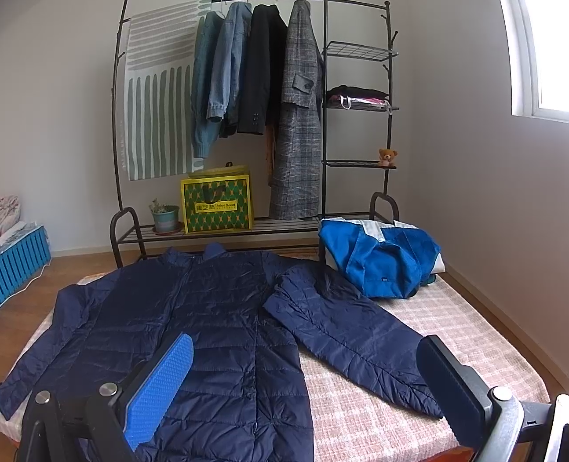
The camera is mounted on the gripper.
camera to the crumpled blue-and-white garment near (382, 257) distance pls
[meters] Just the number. 0.612
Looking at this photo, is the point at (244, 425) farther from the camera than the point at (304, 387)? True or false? False
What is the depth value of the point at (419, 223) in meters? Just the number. 1.621
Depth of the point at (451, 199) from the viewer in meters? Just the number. 1.273
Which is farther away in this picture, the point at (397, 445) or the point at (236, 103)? point at (236, 103)
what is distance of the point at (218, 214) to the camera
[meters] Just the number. 1.259
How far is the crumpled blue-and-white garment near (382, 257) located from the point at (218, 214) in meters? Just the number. 0.856
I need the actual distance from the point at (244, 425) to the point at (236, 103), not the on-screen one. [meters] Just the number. 1.039
